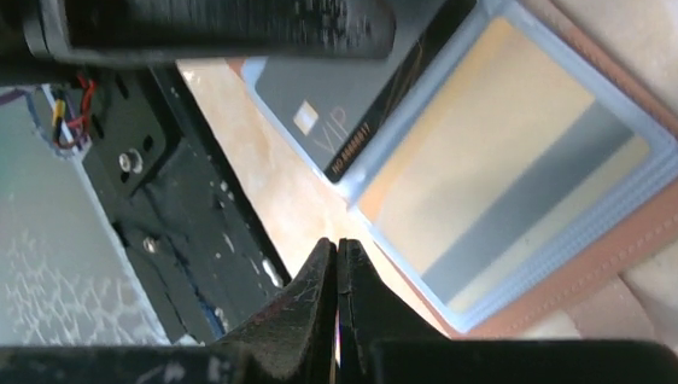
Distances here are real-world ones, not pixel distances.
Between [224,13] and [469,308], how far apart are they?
12.0 cm

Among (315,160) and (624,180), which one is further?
(315,160)

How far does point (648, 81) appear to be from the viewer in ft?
0.434

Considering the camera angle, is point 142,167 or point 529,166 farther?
point 142,167

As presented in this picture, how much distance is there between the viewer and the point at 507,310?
0.167 meters

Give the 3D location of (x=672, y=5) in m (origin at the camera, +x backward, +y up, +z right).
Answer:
(-0.125, 0.046, 0.083)

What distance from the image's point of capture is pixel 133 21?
5.06 inches

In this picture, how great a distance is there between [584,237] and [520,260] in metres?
0.021

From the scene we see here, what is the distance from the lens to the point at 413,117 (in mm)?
169

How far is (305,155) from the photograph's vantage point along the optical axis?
20.3 centimetres

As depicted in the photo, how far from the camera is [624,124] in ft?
0.428

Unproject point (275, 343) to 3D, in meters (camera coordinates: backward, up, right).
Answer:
(-0.078, -0.022, -0.009)

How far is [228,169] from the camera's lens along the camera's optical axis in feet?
0.846

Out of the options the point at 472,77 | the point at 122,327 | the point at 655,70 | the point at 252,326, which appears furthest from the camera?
the point at 122,327

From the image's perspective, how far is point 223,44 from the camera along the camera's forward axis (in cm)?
13.2

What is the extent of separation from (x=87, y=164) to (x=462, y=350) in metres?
0.343

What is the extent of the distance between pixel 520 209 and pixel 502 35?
50mm

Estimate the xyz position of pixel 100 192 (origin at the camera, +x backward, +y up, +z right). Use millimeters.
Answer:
(-329, 0, -149)

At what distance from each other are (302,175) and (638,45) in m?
0.134

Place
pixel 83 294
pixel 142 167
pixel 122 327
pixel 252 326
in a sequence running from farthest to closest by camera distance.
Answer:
pixel 83 294 > pixel 122 327 > pixel 142 167 > pixel 252 326

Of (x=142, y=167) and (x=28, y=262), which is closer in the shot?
(x=142, y=167)

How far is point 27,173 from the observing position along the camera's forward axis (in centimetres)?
40.2

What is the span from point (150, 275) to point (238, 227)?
90mm
